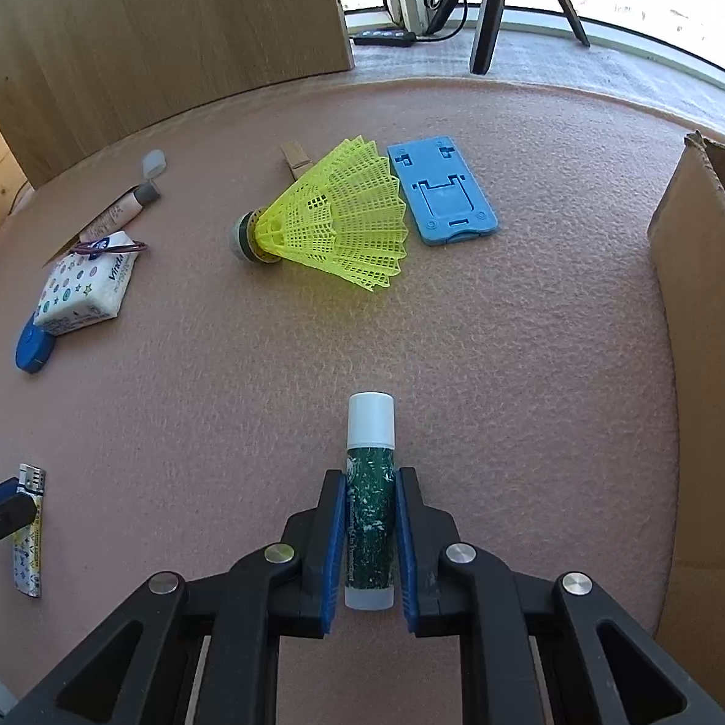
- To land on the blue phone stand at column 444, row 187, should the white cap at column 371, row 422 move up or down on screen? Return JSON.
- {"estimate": "up"}
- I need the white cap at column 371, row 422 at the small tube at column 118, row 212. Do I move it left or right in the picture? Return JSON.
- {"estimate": "left"}
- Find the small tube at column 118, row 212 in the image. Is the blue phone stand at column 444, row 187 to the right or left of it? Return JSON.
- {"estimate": "right"}
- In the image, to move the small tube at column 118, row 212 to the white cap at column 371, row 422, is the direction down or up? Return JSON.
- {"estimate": "down"}
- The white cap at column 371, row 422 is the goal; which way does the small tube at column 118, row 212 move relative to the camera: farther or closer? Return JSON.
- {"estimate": "closer"}
